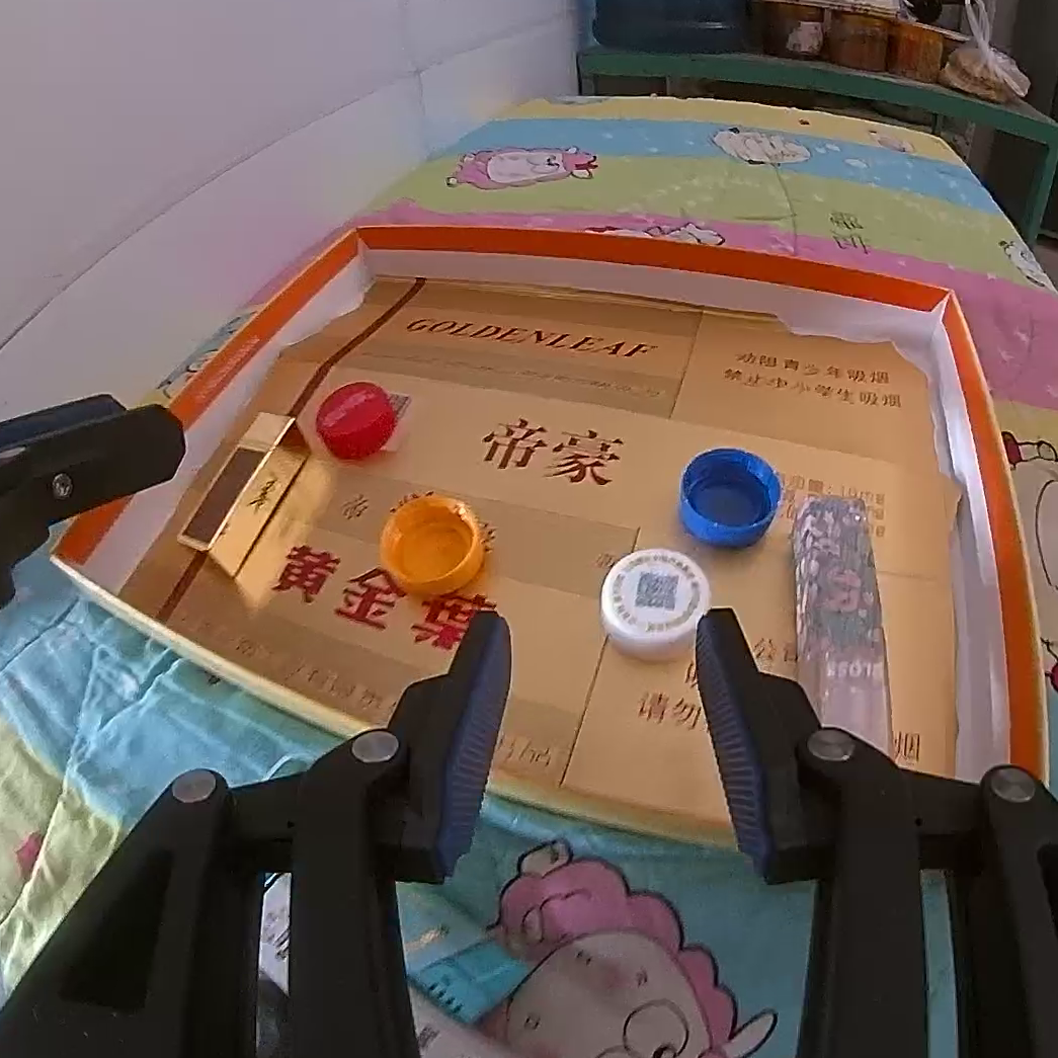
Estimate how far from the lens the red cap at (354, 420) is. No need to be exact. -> 0.21 meters
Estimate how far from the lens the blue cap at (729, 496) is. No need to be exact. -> 0.19 meters
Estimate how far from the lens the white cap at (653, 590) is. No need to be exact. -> 0.16 meters
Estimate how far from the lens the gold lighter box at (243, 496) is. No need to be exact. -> 0.19 meters
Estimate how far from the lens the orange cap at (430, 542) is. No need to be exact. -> 0.18 meters
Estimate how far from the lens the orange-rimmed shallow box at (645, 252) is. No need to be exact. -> 0.27 meters
